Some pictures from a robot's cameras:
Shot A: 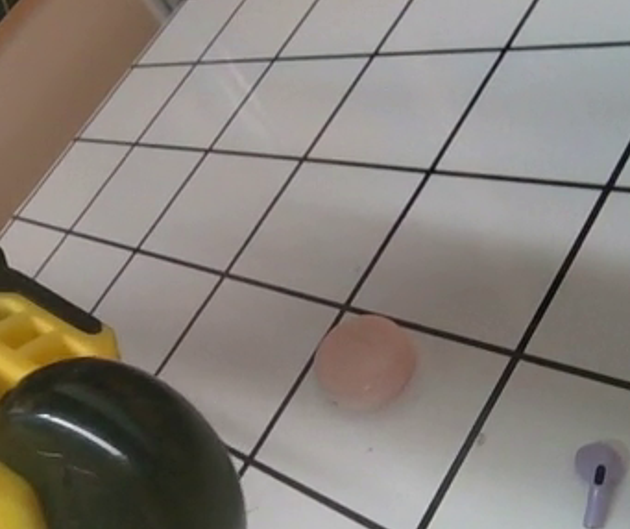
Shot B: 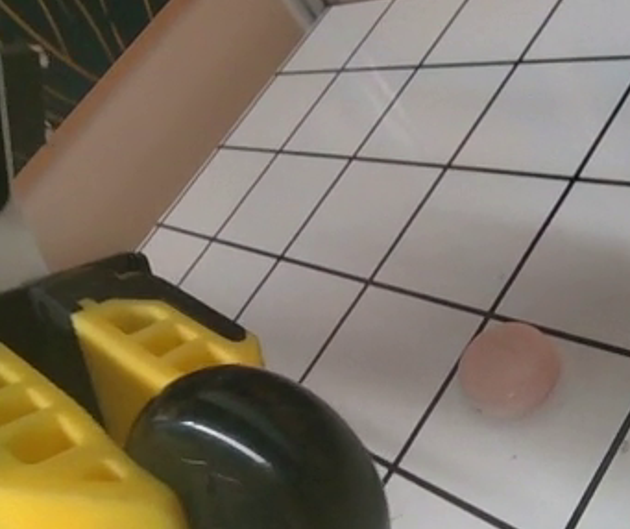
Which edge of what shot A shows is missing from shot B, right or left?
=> Right
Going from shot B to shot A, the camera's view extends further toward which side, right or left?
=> Right
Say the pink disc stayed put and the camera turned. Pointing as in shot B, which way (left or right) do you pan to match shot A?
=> Right
